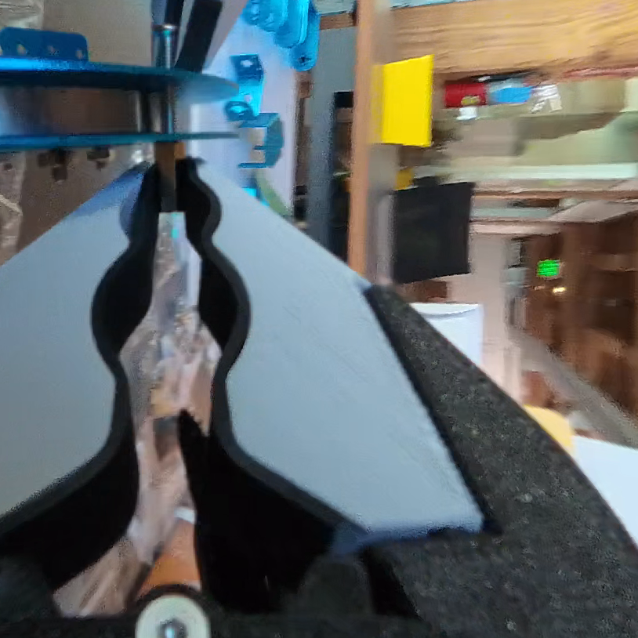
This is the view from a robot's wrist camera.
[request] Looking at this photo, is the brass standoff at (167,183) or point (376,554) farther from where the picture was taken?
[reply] That's the brass standoff at (167,183).
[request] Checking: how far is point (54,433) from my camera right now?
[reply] Maybe 2.8 in.
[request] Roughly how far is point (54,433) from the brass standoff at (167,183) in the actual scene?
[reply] About 2.7 in.
